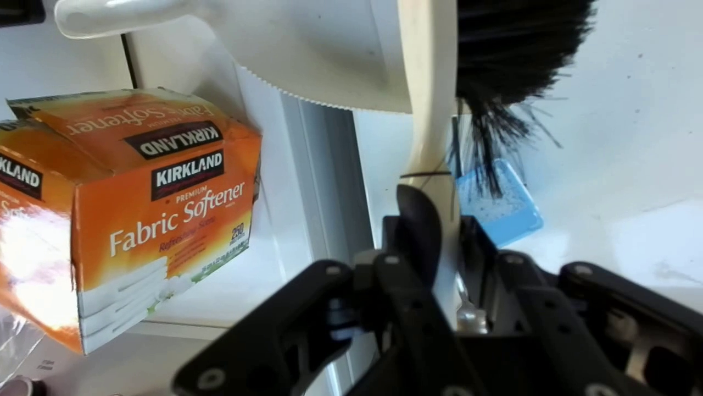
Where along the depth axis is the blue scoop @ (508, 220), counting from the camera? Report lengths in meters.
=> 0.319
Where along the depth axis is the dustpan @ (308, 55), counting from the camera? Report lengths in meters.
=> 0.321
Where along the depth axis is point (388, 17), counting from the camera? Report lengths in meters.
=> 0.304
Where along the depth axis is point (28, 119), counting from the camera? Report lengths in meters.
=> 0.252
Where along the depth axis is point (676, 125), counting from the camera? Report lengths in meters.
=> 0.278
Where along the depth axis is point (643, 26), counting from the camera? Report lengths in meters.
=> 0.265
Which has the larger depth value, point (501, 304) or point (277, 281)?
=> point (277, 281)
